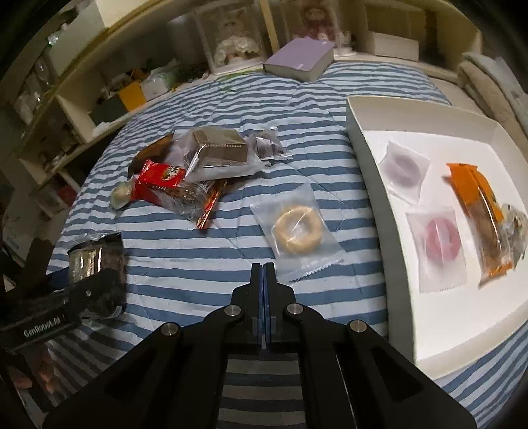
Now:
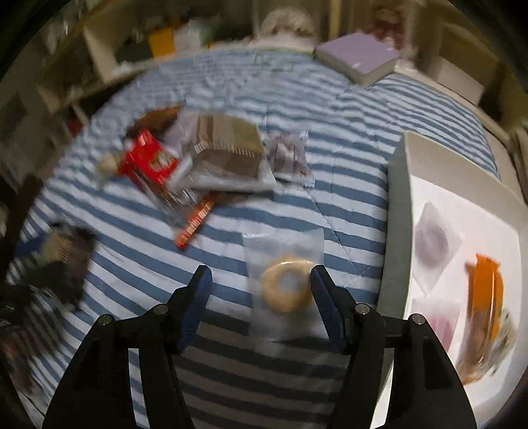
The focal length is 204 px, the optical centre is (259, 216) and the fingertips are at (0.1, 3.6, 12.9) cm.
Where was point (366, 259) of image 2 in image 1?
[352, 195]
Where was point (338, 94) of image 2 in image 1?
[293, 93]
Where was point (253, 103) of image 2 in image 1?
[228, 119]
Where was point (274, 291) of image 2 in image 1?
[287, 235]
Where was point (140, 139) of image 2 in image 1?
[144, 166]
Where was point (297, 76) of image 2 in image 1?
[256, 89]
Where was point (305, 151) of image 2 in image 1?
[279, 139]
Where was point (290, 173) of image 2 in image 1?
[271, 156]
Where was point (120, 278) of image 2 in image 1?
[153, 275]
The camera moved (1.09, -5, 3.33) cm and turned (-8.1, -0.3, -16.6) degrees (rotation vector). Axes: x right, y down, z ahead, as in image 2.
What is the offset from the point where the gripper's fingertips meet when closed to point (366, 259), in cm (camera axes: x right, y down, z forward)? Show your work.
Match in image 1: (352, 195)
Lens distortion: noticeable, but triangulation still works here
With the camera's turn undone = (352, 195) rotated by (8.1, 0.3, 16.6) degrees = (361, 194)
Parallax in y = 194 − 259 = -65 px
Pixels from centre = 194 − 216 = -22 px
Depth = (focal length × move down − pixels from centre × move ahead) / parallax = (204 × (-5) − (-22) × 3.33) / (-65) = (-1020 − (-73.26)) / (-65) = -946.74 / (-65) = 14.6 cm
Right of the camera ≈ 8.7 cm
Down from the camera ≈ 3.4 cm
Offset = (right, down, depth) − fingertips = (8.7, 3.4, 14.6) − (0.1, 3.6, 12.9) = (8.6, -0.2, 1.7) cm
If I closed now, would that point be between the fingertips? no
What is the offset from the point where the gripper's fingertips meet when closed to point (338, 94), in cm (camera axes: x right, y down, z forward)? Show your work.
Match in image 1: (293, 93)
Lens distortion: too large to triangulate
Depth ≈ 21.7 cm
Right of the camera ≈ 10.3 cm
Down from the camera ≈ -15.9 cm
Offset = (right, down, depth) − fingertips = (10.3, -15.9, 21.7) − (0.1, 3.6, 12.9) = (10.2, -19.5, 8.8) cm
If I closed now, would that point be between the fingertips? no
